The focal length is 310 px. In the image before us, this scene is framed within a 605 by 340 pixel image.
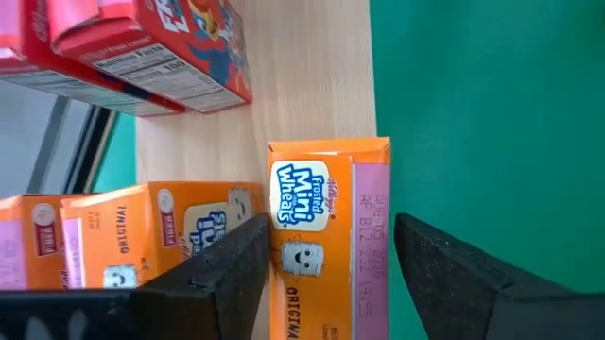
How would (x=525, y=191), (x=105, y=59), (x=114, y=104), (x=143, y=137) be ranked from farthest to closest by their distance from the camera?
(x=525, y=191) > (x=143, y=137) > (x=114, y=104) > (x=105, y=59)

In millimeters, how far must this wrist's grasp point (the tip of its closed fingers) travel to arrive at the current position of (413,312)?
297

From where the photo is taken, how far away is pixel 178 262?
126mm

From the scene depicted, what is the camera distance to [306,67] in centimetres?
22.7

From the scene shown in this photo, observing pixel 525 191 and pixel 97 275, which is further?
pixel 525 191

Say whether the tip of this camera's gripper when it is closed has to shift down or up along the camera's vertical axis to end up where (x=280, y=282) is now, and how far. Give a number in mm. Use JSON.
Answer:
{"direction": "down", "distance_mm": 19}

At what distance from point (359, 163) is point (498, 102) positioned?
0.315 metres

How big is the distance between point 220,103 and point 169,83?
5.1 cm

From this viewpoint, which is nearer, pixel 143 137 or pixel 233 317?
pixel 233 317

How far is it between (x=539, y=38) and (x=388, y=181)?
0.351 metres

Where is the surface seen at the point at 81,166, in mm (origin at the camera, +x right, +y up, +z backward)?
(-326, 9, -443)

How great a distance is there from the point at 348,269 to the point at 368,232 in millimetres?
14

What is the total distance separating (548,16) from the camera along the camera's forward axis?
1.066 feet

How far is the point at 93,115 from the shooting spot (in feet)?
1.474

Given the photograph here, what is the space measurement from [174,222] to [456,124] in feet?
1.045

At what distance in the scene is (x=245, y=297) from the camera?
0.078 metres

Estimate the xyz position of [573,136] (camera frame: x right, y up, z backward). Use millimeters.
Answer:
(281, 38, -318)

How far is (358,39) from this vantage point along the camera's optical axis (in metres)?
0.220

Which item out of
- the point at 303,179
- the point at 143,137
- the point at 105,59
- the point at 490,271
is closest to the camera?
the point at 490,271

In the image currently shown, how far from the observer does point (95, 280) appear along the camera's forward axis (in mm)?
114

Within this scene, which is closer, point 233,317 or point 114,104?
point 233,317

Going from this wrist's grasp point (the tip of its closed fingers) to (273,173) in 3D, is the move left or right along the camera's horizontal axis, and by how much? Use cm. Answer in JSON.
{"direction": "left", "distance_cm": 2.1}

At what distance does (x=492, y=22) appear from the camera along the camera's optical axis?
33.6 centimetres

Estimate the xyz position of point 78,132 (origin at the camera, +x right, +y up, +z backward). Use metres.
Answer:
(-0.336, 0.060, -0.450)

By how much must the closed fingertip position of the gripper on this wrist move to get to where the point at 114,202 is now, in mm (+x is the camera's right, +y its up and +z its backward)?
(-82, 8, -6)

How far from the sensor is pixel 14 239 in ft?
0.411

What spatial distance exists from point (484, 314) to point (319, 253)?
0.050 m
